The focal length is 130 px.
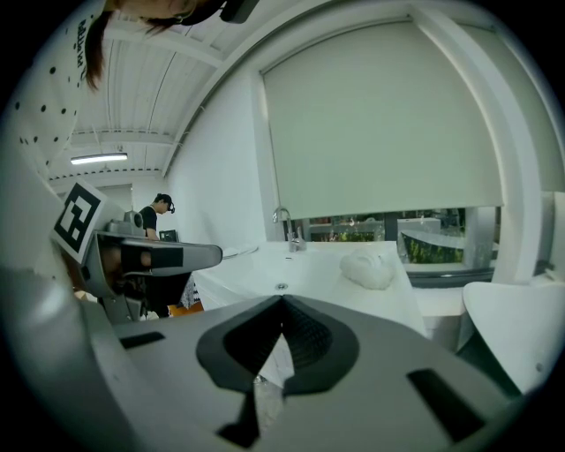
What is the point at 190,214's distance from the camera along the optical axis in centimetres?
184.1

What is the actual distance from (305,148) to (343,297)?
907mm

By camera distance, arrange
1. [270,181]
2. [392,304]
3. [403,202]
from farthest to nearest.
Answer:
[270,181], [403,202], [392,304]

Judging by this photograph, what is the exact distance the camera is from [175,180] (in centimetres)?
231.0

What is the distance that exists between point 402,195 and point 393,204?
0.069 m

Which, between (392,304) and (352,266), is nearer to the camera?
(392,304)

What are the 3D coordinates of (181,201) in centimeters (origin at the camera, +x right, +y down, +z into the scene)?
(-192.5, -46.2, 210.2)

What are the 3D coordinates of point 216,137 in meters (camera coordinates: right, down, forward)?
(-0.718, -0.945, 1.166)

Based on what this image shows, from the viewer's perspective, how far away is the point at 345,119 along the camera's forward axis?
0.658 m

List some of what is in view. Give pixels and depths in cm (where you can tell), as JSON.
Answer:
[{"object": "basin", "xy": [300, 265], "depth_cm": 60.7}, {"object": "crumpled white cloth", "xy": [369, 268], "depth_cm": 32.6}, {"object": "person", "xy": [158, 211]}]

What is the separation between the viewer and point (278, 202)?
41.48 inches

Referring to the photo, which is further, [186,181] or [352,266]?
[186,181]

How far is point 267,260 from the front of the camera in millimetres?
764

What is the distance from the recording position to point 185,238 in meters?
2.197

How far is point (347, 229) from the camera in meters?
1.207

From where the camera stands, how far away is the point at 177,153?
2.118m

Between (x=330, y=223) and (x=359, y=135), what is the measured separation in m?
0.837

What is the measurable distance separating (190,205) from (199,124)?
1.196 m
